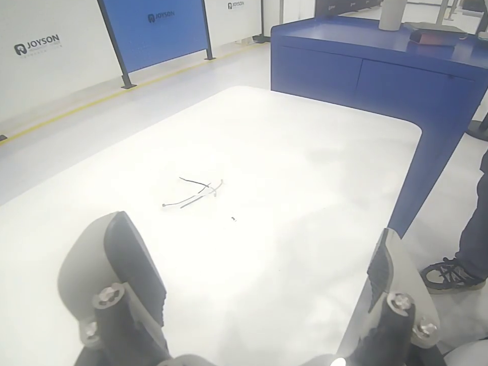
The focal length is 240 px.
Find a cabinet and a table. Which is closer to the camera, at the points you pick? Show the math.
Cabinet: at (378, 57), depth ≈ 62.8 cm
Table: at (303, 154), depth ≈ 52.0 cm
Compare the depths: 52.0 < 62.8
Closer to the camera: table
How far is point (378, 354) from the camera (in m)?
0.07
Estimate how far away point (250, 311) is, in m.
0.28
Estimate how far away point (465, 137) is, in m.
1.96
